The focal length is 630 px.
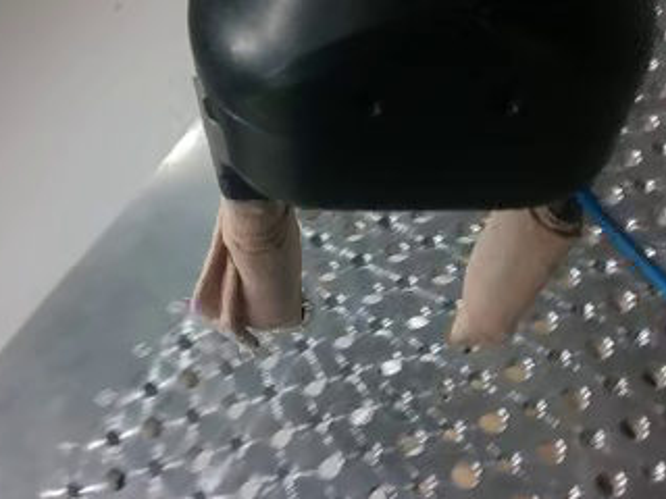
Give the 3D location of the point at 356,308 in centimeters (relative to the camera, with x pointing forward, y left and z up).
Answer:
(23.6, -0.9, -2.2)

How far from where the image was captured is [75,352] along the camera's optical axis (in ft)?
0.79

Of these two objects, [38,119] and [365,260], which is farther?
[38,119]

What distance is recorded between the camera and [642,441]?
20.0cm

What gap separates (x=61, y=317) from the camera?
0.820 ft

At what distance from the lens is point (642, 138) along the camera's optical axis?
0.843 ft

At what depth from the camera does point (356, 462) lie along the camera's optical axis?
20.9cm

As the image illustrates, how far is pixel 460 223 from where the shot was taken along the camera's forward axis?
24.8cm

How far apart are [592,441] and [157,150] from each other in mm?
212

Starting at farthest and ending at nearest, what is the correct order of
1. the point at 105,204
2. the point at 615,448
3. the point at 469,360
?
the point at 105,204
the point at 469,360
the point at 615,448

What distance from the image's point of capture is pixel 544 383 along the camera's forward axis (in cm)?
21.4

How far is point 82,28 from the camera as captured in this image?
0.33m

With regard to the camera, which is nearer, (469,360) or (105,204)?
(469,360)

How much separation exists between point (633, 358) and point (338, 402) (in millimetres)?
103

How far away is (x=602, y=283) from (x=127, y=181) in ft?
0.65

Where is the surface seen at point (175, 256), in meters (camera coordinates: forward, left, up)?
(0.257, 0.063, -0.003)

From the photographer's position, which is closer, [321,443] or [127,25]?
[321,443]

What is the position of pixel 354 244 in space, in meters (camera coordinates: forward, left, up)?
(0.250, -0.009, 0.002)

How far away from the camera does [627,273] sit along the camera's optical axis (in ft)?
0.75

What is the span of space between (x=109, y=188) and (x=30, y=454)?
113 millimetres

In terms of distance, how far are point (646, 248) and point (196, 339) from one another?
17.1 centimetres

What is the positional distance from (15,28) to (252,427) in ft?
0.83

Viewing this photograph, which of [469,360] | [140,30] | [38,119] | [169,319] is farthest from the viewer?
[140,30]
